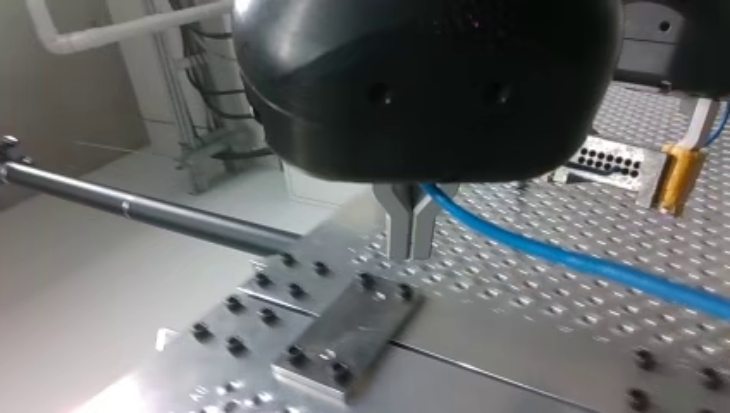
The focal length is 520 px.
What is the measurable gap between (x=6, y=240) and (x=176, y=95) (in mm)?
823

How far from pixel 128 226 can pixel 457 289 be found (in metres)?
1.875

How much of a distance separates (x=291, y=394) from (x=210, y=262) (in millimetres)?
1500

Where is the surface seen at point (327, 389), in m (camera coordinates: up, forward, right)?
(-0.088, 0.276, -0.023)

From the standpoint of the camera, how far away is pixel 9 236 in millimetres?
1954

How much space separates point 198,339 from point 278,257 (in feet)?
0.315

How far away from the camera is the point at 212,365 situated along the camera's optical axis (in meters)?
0.304

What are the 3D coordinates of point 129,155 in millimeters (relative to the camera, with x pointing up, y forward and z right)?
(332, 2591, -1189)

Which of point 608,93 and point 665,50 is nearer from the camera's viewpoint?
point 665,50

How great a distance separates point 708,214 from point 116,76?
2626 millimetres

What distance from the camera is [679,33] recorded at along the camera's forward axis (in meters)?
0.205

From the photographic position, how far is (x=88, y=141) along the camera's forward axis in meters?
2.416

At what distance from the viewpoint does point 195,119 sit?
213.7 centimetres

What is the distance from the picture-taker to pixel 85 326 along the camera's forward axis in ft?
4.805

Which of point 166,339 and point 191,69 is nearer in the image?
point 166,339

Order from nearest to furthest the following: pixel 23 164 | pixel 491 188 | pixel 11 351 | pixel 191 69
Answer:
pixel 491 188, pixel 23 164, pixel 11 351, pixel 191 69

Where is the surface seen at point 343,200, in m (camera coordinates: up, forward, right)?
(0.082, 1.897, -0.100)

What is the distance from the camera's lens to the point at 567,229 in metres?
0.407

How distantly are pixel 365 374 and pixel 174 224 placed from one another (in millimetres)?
335

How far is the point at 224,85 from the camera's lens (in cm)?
215.2

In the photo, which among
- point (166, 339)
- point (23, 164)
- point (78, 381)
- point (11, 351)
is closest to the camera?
point (166, 339)

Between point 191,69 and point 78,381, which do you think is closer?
point 78,381

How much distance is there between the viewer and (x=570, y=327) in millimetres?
310
